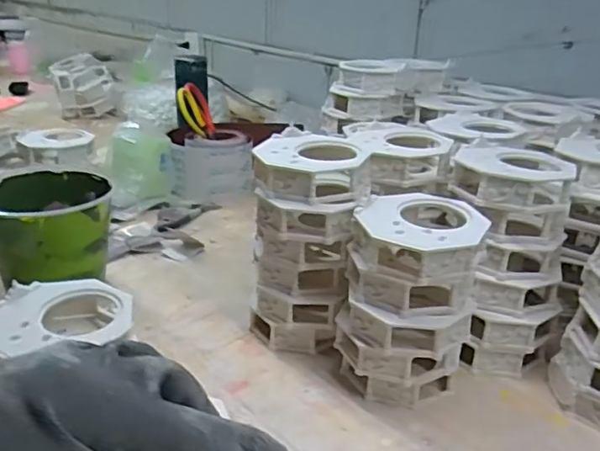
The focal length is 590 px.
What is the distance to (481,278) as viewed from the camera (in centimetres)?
60.4

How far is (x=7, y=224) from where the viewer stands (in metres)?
0.648

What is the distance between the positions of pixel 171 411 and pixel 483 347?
1.483ft

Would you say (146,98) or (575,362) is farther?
(146,98)

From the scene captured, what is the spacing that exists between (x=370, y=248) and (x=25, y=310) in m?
0.307

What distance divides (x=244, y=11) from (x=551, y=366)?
5.804 ft

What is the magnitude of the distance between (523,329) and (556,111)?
36.2 cm

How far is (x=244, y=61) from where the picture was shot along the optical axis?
2.102 m

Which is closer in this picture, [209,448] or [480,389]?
[209,448]

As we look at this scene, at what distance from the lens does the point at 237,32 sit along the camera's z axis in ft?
6.923

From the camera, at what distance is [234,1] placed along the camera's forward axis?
2090 mm

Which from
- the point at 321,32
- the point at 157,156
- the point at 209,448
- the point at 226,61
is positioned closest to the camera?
the point at 209,448

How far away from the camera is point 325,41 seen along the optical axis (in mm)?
1825

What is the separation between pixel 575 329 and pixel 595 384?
0.181 ft

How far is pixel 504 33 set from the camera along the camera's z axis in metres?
1.360

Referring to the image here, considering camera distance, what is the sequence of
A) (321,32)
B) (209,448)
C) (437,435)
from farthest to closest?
(321,32) → (437,435) → (209,448)

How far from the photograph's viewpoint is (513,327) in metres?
0.606

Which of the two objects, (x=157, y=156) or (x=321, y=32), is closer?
(x=157, y=156)

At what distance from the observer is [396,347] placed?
0.539m

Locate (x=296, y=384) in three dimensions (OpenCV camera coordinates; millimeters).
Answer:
(-4, 165, 611)

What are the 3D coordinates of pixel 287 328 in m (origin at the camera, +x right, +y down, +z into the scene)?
(-0.013, 0.112, 0.639)

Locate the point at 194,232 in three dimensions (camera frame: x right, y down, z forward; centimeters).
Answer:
(-16.7, 1.1, 93.2)

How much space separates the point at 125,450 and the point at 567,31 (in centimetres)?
131.7
